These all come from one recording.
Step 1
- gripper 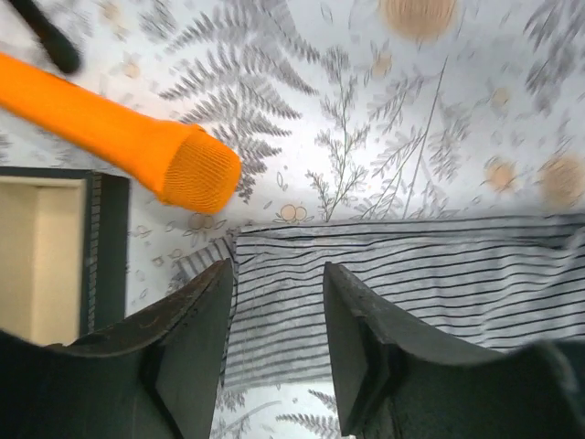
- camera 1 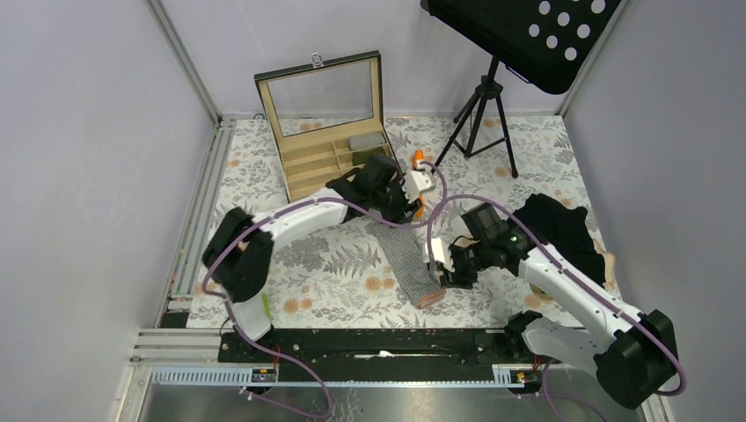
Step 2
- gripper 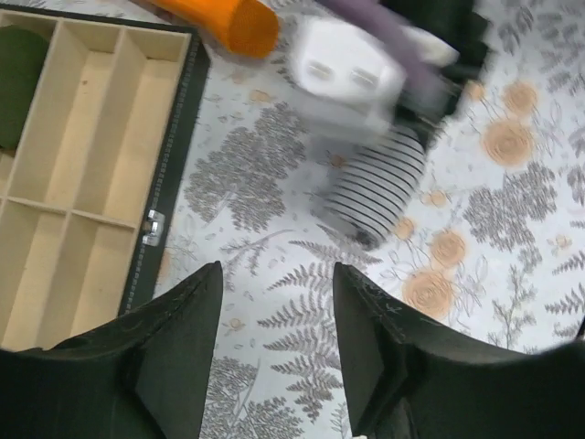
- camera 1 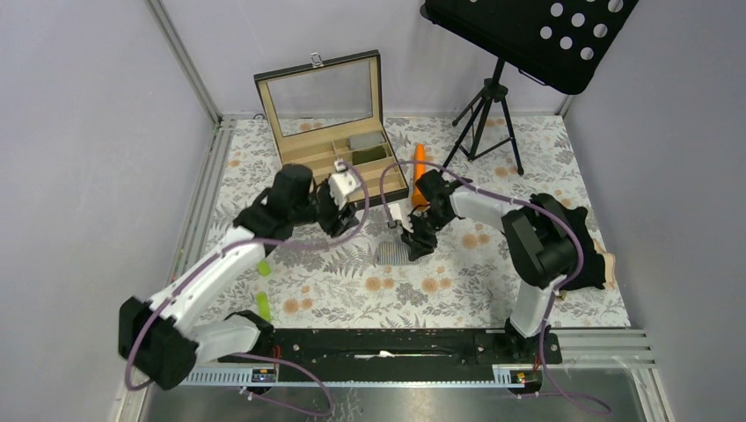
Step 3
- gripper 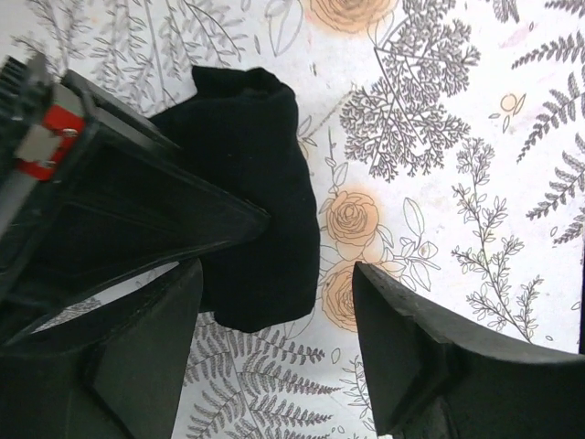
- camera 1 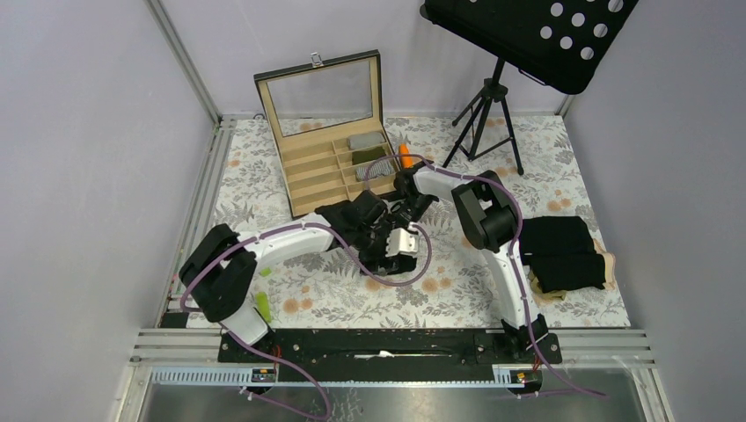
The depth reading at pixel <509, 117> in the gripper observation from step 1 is 25 cm.
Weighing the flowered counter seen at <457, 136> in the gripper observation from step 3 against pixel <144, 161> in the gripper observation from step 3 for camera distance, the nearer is pixel <144, 161> in the gripper observation from step 3.
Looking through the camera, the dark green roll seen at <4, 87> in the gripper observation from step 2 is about 32 cm away.
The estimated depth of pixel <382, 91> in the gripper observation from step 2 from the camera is 16 cm.
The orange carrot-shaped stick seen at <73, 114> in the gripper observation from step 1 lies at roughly 22 cm from the camera.
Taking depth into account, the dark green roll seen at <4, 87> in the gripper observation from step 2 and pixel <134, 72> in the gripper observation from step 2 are 11 cm apart.
